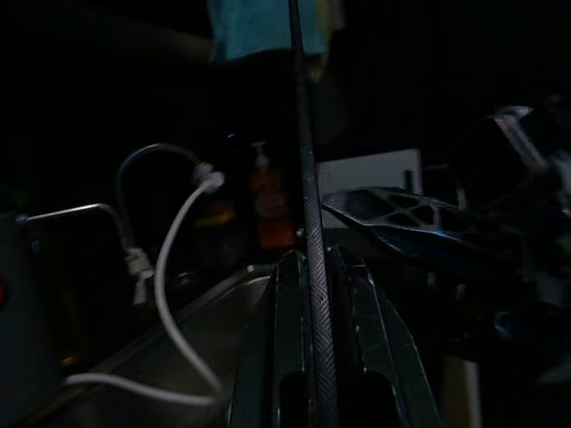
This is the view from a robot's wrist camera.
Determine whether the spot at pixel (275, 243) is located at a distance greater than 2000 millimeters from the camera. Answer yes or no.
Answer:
No
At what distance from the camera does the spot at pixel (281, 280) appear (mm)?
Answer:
I'd say 87 millimeters.
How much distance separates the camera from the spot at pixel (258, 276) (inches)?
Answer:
Approximately 32.3 inches.
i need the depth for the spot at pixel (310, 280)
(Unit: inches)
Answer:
It's 3.3 inches away.
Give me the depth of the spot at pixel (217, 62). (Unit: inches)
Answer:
I'd say 23.6 inches.
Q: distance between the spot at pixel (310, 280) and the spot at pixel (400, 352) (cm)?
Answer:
roughly 2.5 centimeters
